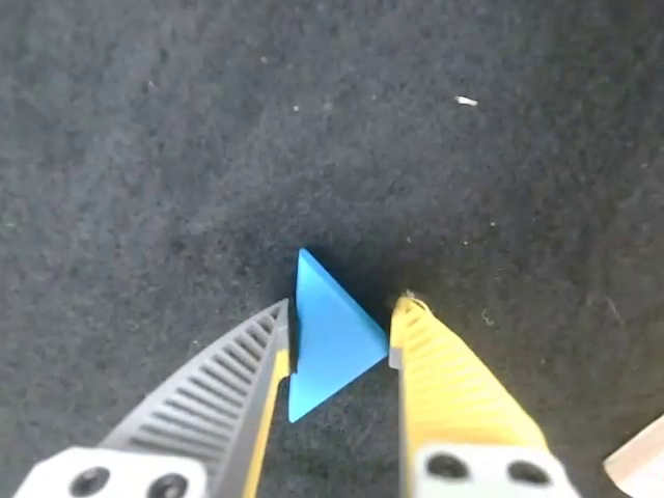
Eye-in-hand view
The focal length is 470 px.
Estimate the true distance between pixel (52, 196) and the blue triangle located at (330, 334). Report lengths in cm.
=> 6.9 centimeters
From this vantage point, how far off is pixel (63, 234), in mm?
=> 107 millimeters
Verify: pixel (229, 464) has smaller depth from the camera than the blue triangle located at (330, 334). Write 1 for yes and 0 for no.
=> 1
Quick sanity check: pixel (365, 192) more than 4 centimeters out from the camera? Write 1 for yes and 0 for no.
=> 1
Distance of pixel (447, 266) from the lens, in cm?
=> 11.3 centimeters
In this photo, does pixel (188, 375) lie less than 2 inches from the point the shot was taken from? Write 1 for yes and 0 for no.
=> 0
